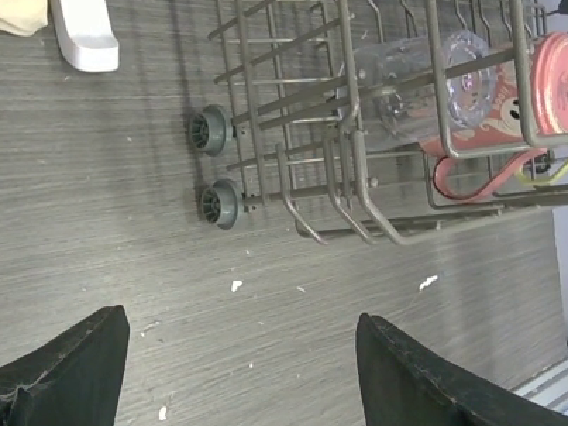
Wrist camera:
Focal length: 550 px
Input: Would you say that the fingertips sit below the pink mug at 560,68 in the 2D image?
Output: yes
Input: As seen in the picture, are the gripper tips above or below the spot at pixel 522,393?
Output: above
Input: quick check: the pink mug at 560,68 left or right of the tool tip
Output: right
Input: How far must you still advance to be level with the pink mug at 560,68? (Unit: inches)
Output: 11.3
